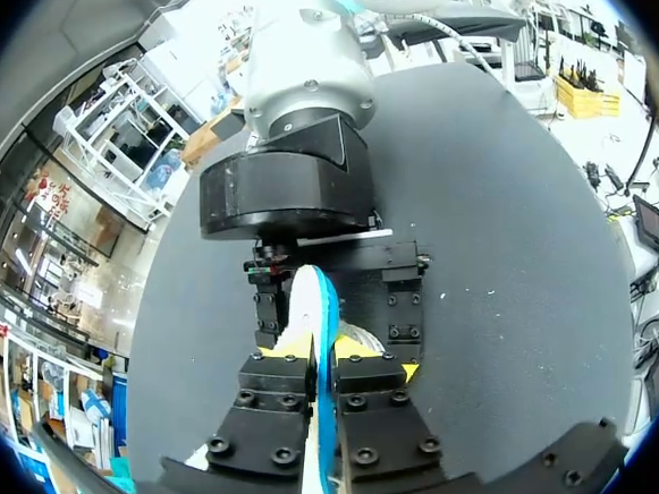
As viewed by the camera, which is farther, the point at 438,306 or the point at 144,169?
the point at 144,169

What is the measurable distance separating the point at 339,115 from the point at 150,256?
2843mm

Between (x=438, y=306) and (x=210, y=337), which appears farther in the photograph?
(x=210, y=337)

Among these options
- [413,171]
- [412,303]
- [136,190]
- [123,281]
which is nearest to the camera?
[412,303]

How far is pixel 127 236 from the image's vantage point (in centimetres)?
237.6

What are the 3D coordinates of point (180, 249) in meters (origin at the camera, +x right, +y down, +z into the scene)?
(-0.253, 0.005, 0.353)

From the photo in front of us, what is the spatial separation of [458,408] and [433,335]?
0.190 feet

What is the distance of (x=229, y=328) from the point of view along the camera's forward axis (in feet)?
0.74

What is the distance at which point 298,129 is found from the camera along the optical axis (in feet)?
0.41

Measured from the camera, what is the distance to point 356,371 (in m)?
0.08

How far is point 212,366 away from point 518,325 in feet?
0.93

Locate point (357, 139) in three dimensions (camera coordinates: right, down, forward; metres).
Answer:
(0.018, -0.065, 0.135)

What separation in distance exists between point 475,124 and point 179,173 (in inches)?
118.16

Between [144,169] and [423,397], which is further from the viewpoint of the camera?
[144,169]

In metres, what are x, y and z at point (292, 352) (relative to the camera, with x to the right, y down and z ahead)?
(-0.015, 0.043, 0.090)

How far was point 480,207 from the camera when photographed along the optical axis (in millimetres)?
176

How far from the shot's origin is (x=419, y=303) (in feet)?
0.40

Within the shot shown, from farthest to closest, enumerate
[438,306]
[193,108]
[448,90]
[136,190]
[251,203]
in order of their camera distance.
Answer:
1. [193,108]
2. [136,190]
3. [448,90]
4. [438,306]
5. [251,203]

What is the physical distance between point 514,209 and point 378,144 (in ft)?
0.57

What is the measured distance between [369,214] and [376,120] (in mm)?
227

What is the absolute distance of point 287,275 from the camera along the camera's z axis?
0.588 feet

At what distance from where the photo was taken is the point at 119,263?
237.2 centimetres

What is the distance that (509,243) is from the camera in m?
0.15
